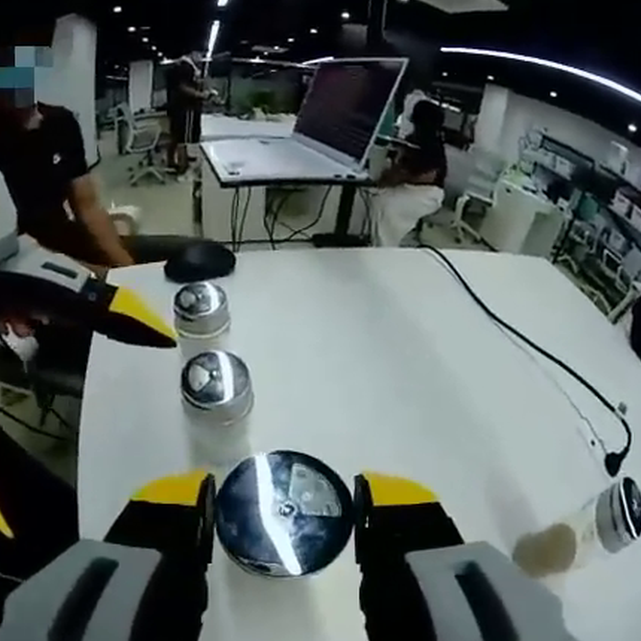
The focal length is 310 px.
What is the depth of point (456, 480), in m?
0.23
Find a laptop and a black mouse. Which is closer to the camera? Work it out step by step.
Laptop: pixel (349, 97), depth ≈ 48.8 cm
Black mouse: pixel (203, 261), depth ≈ 41.8 cm
Compare the depths: 41.8 < 48.8
Closer: black mouse
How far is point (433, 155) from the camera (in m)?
1.53
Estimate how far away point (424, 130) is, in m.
1.42
